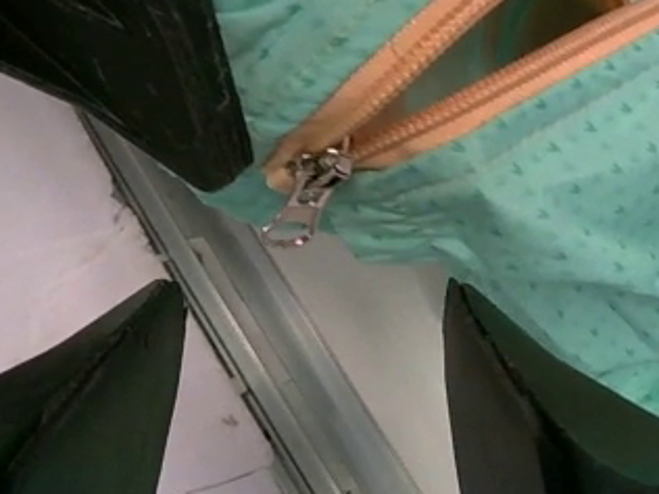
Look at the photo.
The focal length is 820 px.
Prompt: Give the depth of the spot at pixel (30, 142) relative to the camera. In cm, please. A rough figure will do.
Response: I'd say 37 cm.

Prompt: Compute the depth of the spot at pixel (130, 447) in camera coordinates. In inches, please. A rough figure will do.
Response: I'd estimate 4 in.

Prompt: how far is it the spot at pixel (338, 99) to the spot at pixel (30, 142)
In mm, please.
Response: Straight line: 275 mm.

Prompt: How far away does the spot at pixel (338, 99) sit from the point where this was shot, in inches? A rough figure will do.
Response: The spot at pixel (338, 99) sits about 5 in away.

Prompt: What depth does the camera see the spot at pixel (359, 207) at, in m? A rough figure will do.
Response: I'd estimate 0.16 m.

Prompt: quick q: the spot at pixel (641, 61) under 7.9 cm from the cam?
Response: No.

